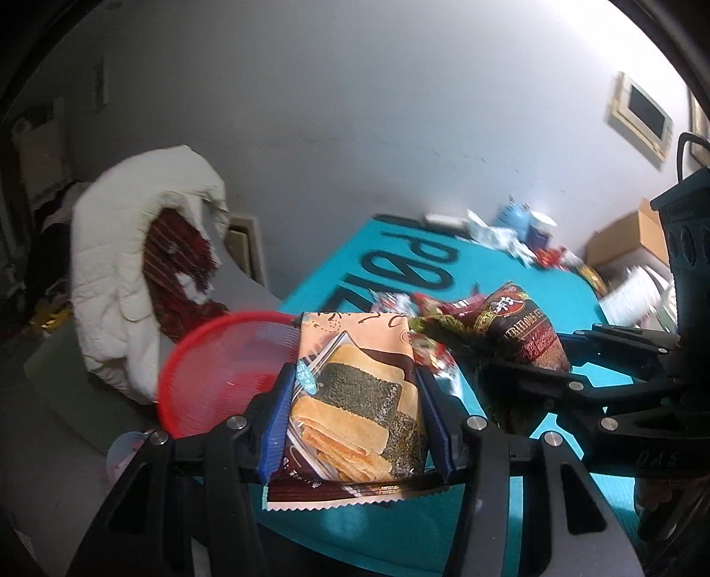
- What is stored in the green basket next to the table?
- The basket beside the table is red, not green, and it looks empty.
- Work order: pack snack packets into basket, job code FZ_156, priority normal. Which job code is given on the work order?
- The job code is FZ_156.
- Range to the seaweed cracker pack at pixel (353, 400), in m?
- 0.101 metres
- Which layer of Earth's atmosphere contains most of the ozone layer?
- The stratosphere
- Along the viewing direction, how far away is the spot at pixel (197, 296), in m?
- 0.724 metres
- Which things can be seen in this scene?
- There are snack packets, a basket, a teal-covered table, a cardboard box, a white padded cover, a plaid cloth, a wall-mounted panel and black grippers.
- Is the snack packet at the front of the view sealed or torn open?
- It looks sealed.
